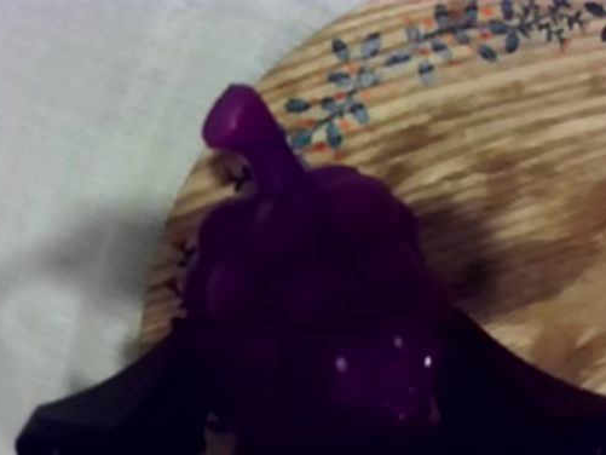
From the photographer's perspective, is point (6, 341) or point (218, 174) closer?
point (218, 174)

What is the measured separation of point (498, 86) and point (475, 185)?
3.6 cm

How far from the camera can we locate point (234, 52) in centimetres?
16.4

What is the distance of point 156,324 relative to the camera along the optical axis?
6.23 inches

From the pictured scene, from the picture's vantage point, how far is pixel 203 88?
166 millimetres

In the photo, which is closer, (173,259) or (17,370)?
(173,259)

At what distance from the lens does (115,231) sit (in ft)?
0.559

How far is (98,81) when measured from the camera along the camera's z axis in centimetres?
17.0

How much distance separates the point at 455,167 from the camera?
0.154 m

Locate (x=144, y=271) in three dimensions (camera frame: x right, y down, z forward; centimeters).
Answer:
(-6.0, 1.7, 16.9)

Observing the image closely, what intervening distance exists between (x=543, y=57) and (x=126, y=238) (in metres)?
0.169

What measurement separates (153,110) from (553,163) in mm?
150

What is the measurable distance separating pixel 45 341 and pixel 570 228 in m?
0.216

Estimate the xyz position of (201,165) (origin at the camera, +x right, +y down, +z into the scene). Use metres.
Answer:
(-0.034, -0.021, 0.154)

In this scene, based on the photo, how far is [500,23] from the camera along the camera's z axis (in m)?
0.144

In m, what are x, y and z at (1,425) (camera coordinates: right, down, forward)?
(-0.148, 0.096, 0.179)

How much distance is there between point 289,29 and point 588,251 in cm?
13.9

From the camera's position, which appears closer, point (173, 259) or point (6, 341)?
point (173, 259)

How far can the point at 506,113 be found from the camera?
5.88 inches

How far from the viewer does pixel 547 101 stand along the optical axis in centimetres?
14.7
